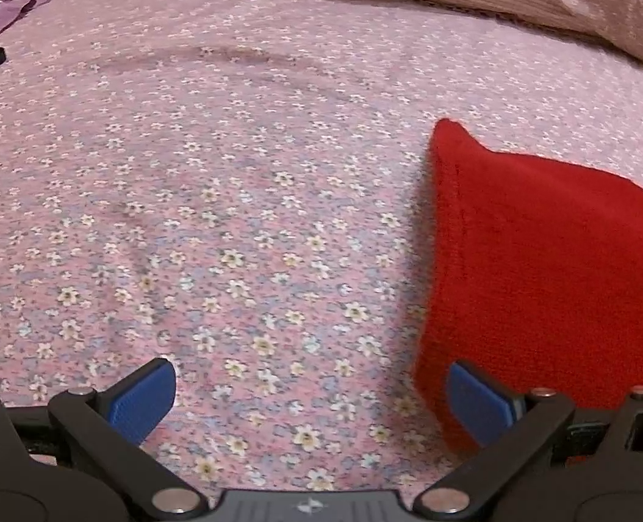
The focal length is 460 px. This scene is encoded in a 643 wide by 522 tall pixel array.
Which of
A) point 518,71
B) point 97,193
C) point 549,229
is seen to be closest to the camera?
point 549,229

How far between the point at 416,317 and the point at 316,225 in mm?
78

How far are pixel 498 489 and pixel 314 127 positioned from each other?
0.293 meters

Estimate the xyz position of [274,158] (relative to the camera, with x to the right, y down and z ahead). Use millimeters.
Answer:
(-30, -67, 294)

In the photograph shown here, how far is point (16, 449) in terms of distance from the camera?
0.064 meters

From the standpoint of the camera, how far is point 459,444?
0.603 ft

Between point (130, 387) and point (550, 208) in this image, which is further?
point (550, 208)

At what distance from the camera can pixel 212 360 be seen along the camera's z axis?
200 mm

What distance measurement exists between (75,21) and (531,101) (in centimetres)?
53.6

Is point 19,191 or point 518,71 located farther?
point 518,71

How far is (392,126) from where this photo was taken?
0.335 meters

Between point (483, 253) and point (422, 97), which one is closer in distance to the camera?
point (483, 253)

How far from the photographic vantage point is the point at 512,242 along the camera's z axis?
8.94 inches

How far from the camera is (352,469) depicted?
17.8cm

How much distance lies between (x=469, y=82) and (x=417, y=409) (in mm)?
339

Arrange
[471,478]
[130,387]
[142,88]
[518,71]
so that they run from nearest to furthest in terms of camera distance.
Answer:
1. [471,478]
2. [130,387]
3. [142,88]
4. [518,71]

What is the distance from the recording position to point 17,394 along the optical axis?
17.9 cm

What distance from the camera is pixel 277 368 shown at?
203mm

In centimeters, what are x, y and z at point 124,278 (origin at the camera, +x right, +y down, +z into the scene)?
(-10.3, 0.9, 22.3)

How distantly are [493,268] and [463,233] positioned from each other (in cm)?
2.6

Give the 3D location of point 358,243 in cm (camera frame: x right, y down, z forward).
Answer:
(2.1, -1.0, 25.5)

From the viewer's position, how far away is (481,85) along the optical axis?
410 mm

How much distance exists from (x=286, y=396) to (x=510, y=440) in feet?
0.429
